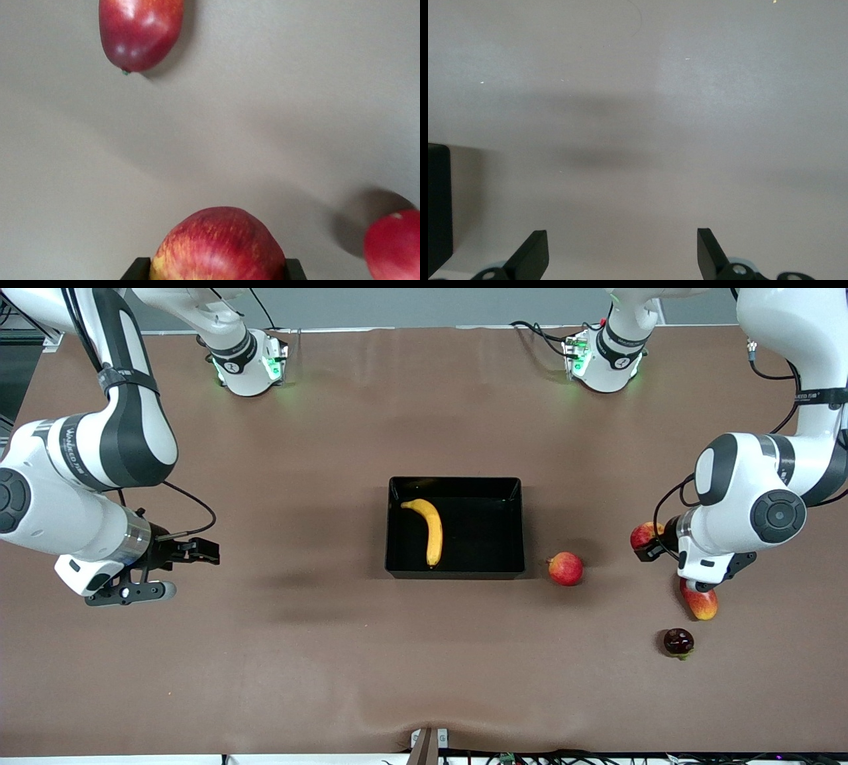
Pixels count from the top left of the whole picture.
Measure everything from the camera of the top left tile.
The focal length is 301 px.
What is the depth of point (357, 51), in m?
0.261
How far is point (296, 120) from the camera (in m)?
0.288
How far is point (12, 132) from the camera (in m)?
0.344
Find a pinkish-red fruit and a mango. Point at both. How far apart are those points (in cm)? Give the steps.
Pinkish-red fruit: at (413, 255), depth ≈ 23.8 cm
Mango: at (141, 20), depth ≈ 23.1 cm
Difference in the image plane ≈ 28.3 cm
Depth difference = 23.8 − 23.1 = 0.7 cm
Total distance = √(difference in the image plane² + depth difference²) = √(28.3² + 0.7²) = 28.3 cm
